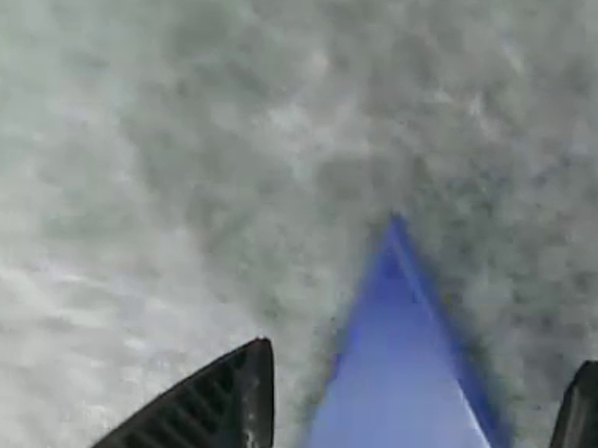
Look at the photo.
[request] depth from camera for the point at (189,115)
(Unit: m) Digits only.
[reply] 0.125
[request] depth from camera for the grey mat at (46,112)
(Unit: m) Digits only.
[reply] 0.130
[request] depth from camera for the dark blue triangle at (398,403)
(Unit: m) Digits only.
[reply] 0.122
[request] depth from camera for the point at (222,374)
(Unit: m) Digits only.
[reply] 0.113
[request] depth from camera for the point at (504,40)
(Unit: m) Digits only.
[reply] 0.110
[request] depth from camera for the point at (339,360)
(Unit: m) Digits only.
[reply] 0.125
